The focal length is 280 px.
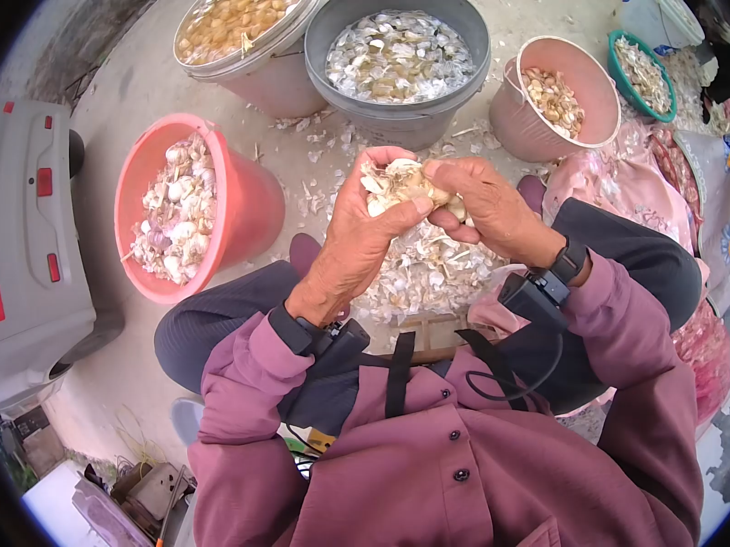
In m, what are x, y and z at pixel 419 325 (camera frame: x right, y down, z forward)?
(0.133, 0.129, 0.672)

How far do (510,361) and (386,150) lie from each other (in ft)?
1.156

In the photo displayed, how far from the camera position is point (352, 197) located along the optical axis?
8.68 inches

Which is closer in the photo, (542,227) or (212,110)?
(542,227)

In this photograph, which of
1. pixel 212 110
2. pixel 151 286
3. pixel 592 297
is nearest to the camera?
pixel 592 297

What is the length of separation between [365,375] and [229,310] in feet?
0.664

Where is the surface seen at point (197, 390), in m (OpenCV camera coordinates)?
(-0.199, 0.140, 0.269)

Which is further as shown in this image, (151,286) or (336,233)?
(151,286)

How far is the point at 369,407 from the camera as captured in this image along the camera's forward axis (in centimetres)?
36.9

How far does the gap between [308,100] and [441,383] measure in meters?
0.644

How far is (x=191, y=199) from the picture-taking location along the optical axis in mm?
441

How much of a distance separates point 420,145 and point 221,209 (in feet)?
1.501

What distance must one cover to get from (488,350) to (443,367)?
11.3cm

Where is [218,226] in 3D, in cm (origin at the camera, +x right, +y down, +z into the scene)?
(-22.9, -7.1, 39.3)

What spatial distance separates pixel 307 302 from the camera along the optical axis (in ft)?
0.787

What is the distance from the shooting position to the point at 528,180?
0.578 m

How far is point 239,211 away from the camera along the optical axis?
456mm

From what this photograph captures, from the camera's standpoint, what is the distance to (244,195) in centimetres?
47.4

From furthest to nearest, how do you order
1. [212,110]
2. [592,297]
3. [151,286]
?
1. [212,110]
2. [151,286]
3. [592,297]

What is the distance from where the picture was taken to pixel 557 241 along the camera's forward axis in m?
0.191

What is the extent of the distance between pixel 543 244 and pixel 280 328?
0.771 ft

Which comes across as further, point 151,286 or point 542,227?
point 151,286

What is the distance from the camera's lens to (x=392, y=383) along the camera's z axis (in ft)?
1.229
